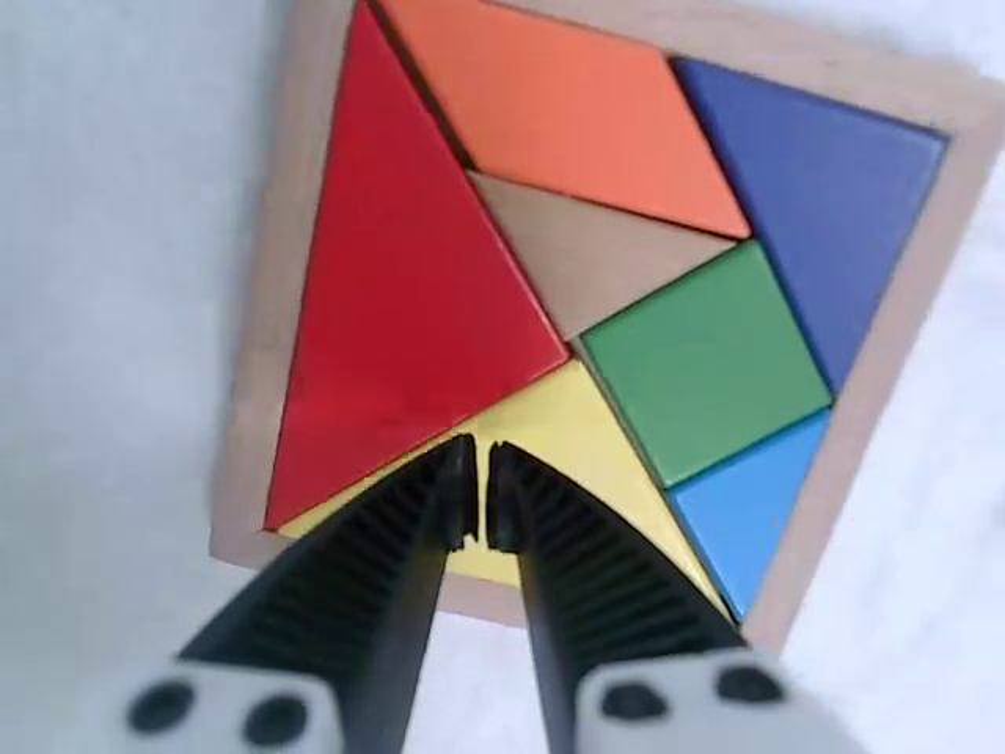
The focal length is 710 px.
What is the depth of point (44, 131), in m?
0.126
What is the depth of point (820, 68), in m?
0.119
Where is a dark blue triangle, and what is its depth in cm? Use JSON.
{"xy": [818, 173], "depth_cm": 12.1}
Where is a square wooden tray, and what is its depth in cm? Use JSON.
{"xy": [252, 413], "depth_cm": 13.4}
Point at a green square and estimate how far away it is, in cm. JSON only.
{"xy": [707, 362], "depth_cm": 12.8}
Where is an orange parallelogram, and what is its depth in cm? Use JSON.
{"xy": [558, 104], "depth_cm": 11.8}
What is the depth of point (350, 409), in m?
0.132
